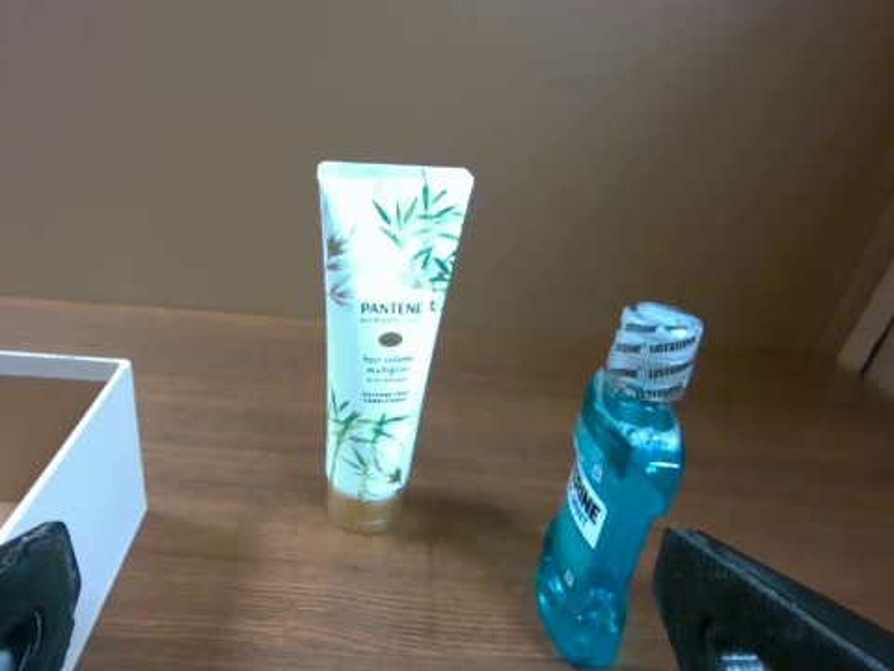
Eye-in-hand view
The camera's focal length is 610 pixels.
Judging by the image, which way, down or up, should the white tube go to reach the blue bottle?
down

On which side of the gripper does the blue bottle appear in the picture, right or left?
right

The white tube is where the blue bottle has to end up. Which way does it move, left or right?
left

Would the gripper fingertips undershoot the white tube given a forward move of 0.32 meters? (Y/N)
N

